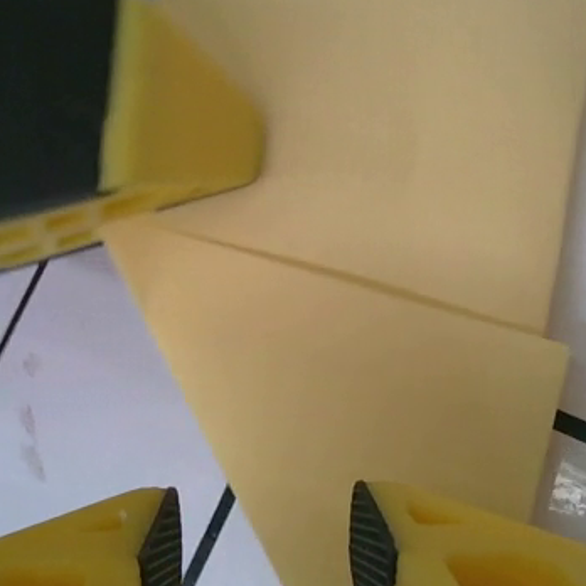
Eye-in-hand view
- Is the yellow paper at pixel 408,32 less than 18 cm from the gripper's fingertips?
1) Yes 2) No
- 1
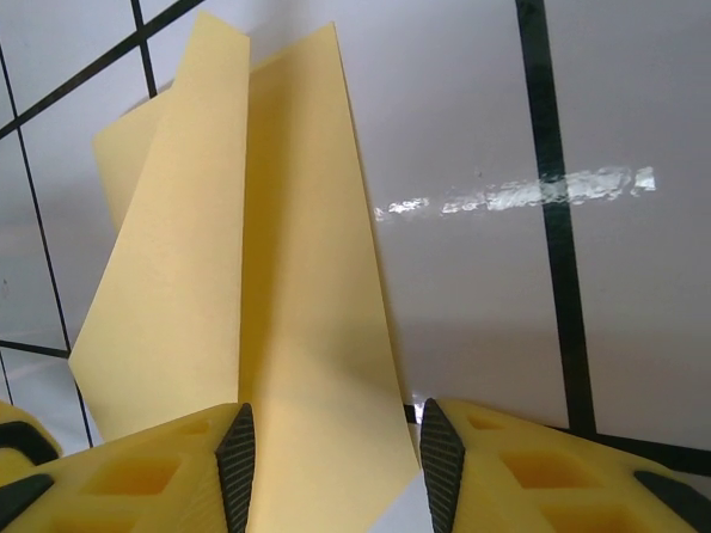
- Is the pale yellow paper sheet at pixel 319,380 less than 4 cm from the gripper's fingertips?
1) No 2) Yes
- 2
